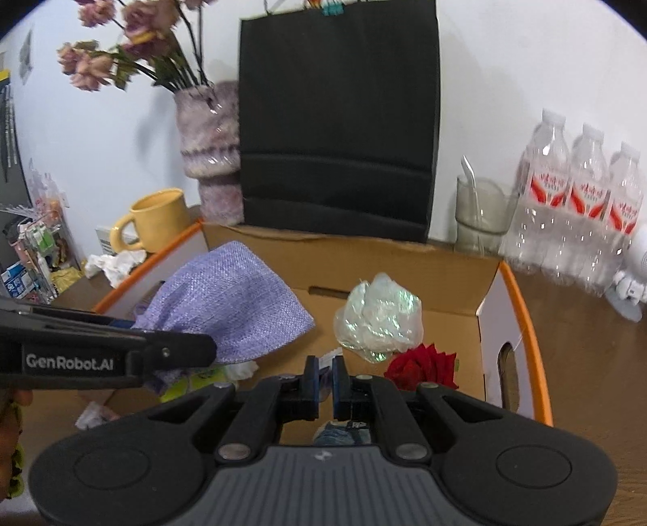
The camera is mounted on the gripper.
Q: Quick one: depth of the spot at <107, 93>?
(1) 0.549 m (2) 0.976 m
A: 1
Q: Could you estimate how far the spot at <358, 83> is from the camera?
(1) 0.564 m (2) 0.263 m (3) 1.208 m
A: 2
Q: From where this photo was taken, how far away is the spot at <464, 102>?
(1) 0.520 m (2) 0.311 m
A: 2
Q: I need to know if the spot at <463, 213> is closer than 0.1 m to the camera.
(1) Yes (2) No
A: 2
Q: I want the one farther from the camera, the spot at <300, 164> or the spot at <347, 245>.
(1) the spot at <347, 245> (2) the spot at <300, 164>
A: 2
